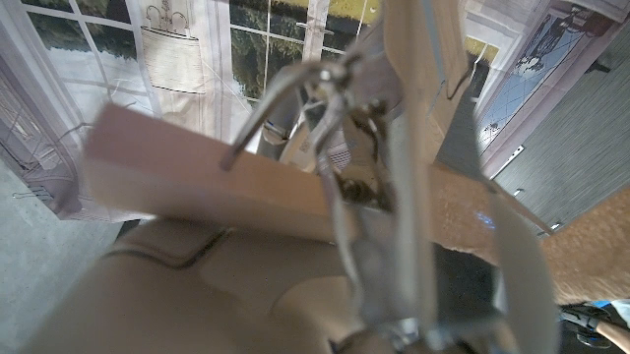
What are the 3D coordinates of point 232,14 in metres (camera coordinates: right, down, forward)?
(-0.171, -0.313, 0.435)

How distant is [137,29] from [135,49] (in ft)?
0.120

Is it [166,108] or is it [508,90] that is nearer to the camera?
[166,108]

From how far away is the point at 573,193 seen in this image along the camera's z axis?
1.486m

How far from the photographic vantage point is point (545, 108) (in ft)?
2.389

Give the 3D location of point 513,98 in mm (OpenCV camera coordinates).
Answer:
(638, -261, 718)

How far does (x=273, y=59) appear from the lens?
19.18 inches

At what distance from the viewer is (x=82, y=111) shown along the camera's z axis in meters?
0.531

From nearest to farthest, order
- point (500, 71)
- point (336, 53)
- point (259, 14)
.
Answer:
1. point (259, 14)
2. point (336, 53)
3. point (500, 71)

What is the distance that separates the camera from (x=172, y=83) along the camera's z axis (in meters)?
0.498

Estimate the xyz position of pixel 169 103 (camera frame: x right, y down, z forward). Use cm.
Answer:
(-35.8, -18.0, 52.5)

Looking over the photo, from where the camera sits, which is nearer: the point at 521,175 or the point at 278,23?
the point at 278,23

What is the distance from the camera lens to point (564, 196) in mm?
1516

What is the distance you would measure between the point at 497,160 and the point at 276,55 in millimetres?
893

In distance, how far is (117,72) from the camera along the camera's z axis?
48.2 cm

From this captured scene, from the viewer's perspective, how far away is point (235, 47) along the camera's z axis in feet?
1.544

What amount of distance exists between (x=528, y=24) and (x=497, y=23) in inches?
4.89

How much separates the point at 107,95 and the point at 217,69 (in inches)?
10.56

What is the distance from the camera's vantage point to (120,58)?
46.7 cm

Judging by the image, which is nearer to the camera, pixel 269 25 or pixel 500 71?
pixel 269 25

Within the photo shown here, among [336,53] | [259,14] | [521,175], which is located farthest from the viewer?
[521,175]

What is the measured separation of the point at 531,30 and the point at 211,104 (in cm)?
86.4

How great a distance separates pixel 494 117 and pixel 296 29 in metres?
0.720
